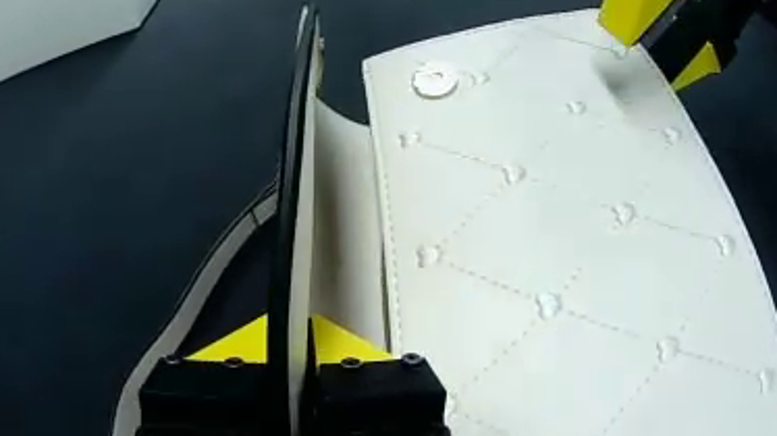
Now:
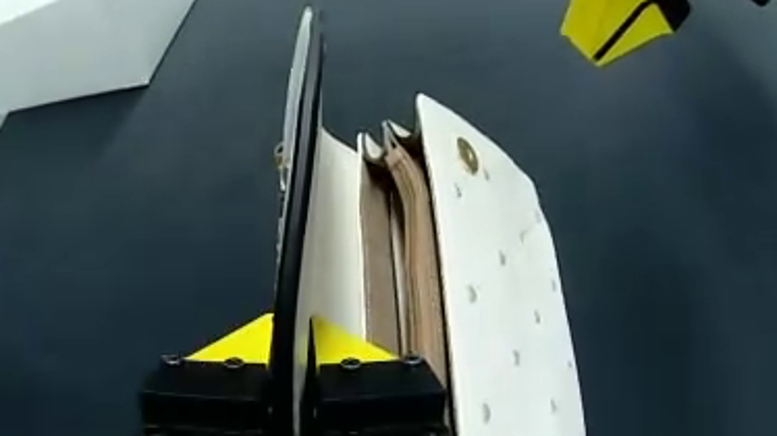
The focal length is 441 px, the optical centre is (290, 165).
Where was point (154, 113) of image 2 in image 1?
[145, 50]
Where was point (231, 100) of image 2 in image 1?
[233, 28]
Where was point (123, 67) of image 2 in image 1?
[114, 15]
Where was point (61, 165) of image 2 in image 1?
[42, 123]
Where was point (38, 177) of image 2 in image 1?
[17, 140]
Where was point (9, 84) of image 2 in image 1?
out of view
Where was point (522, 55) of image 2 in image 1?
out of view
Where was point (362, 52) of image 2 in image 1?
out of view
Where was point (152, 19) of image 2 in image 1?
out of view
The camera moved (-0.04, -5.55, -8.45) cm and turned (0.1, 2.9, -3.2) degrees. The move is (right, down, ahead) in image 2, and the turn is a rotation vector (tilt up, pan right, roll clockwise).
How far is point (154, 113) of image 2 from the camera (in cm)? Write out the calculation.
In image 1: (145, 50)
Lens distortion: too large to triangulate
Estimated depth ~ 47.6 cm
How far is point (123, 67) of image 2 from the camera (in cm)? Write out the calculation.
In image 1: (114, 15)
Lens distortion: too large to triangulate
Estimated depth ~ 50.4 cm
